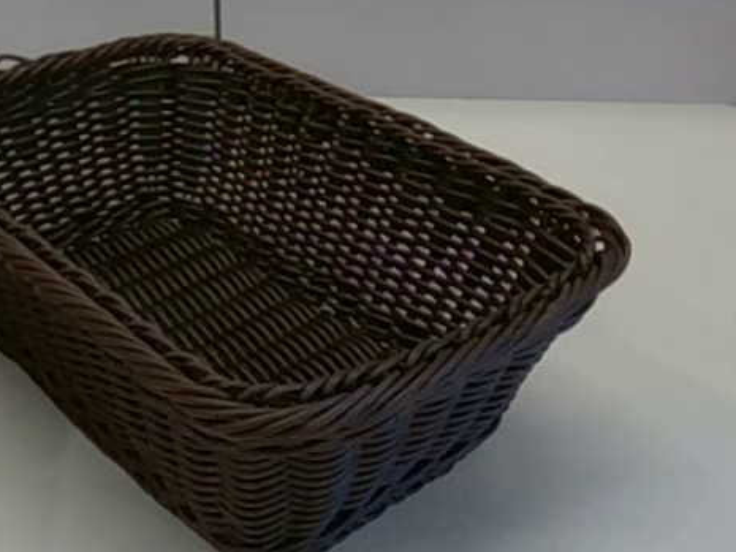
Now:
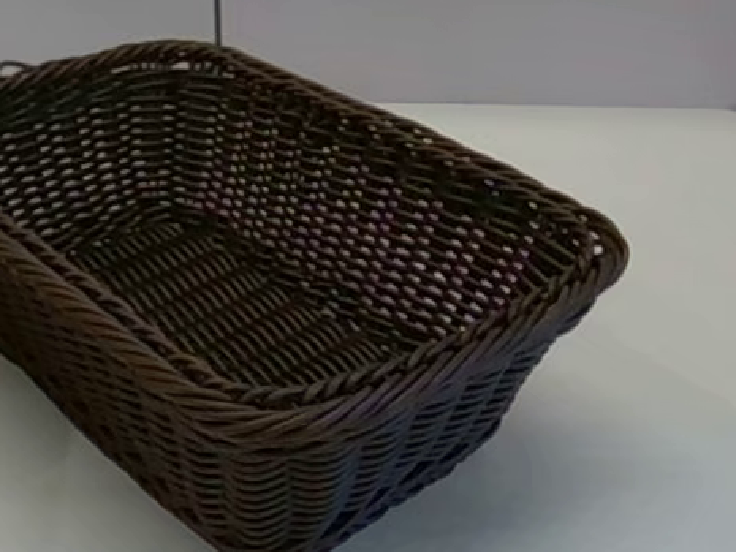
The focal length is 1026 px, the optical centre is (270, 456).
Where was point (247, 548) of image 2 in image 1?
[245, 546]
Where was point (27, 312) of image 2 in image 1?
[24, 308]
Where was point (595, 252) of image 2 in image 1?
[597, 248]
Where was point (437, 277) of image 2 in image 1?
[437, 273]
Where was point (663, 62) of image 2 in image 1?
[665, 57]
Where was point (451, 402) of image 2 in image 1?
[452, 400]
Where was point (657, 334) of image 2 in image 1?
[658, 331]
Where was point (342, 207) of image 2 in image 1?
[342, 203]
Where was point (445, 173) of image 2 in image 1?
[446, 168]
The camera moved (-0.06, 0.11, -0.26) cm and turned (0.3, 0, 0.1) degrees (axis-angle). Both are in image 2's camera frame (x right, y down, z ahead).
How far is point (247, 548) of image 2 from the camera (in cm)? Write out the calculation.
Match in image 1: (245, 546)
Lens distortion: small
Without the rotation = (245, 546) rotated by (-0.3, 0, -0.1) degrees = (245, 551)
Parallax in y = 551 - 548 = 3 px, too small to triangulate
Depth ≈ 38.1 cm
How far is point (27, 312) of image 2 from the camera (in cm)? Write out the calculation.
Match in image 1: (24, 308)
Lens distortion: small
Without the rotation = (24, 308) rotated by (-0.3, 0, -0.1) degrees = (24, 314)
Parallax in x = 24 - 27 = -3 px, too small to triangulate
Depth ≈ 41.6 cm
